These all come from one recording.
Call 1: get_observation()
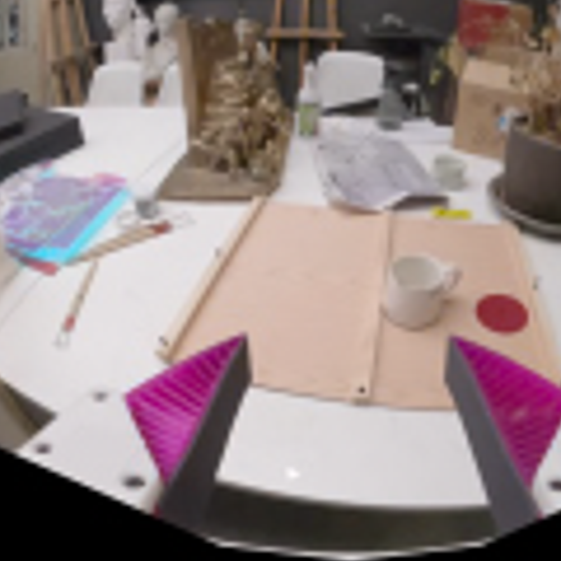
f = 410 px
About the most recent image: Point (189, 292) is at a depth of 68.8 cm.
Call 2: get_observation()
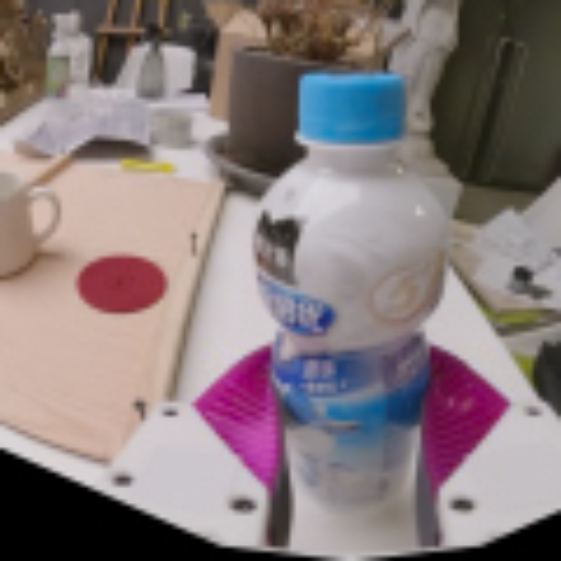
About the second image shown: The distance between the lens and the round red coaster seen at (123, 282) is 38.0 cm.
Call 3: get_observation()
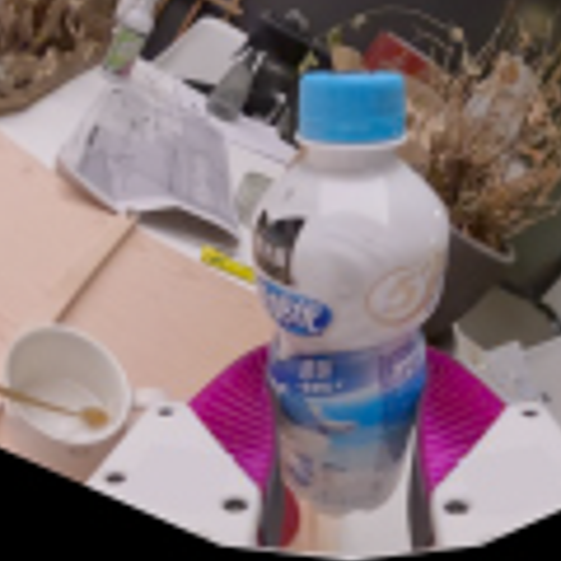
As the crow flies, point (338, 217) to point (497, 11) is 281.9 cm.
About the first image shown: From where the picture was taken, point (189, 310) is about 62.4 cm away.
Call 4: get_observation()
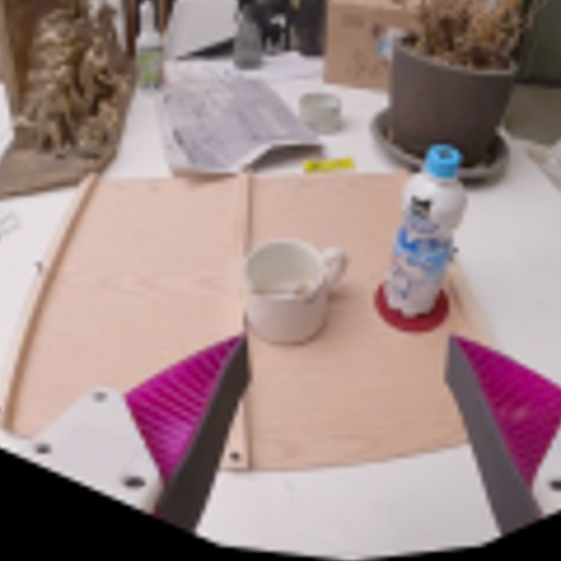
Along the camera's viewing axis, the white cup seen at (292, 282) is 49.0 cm out.
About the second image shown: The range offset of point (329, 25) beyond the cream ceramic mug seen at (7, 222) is 20.2 cm.
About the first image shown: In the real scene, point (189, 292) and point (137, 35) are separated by 245.6 cm, point to point.
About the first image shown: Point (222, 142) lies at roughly 89.3 cm from the camera.
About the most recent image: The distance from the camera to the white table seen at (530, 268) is 51.1 cm.
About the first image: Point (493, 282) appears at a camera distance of 65.6 cm.
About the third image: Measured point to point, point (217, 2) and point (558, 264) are 377.8 cm apart.
